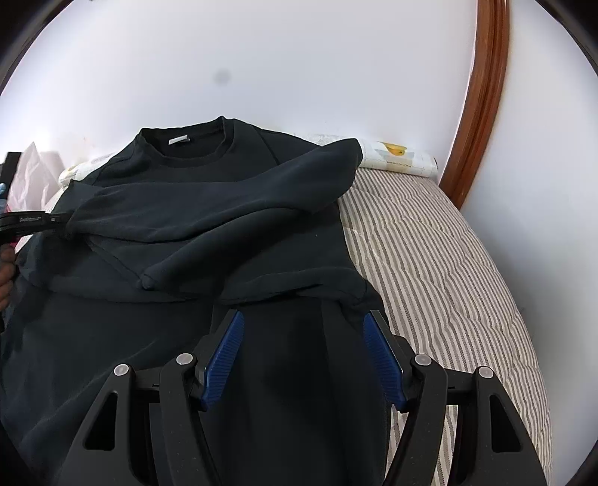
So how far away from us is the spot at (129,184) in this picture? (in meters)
It's about 0.234m away.

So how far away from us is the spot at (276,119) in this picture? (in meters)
It's about 0.363m away.

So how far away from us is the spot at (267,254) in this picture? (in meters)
It's about 0.188m away.

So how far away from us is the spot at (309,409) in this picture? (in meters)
It's about 0.115m away.

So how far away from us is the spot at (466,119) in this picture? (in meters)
It's about 0.337m away.

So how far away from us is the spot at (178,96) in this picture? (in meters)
It's about 0.304m away.

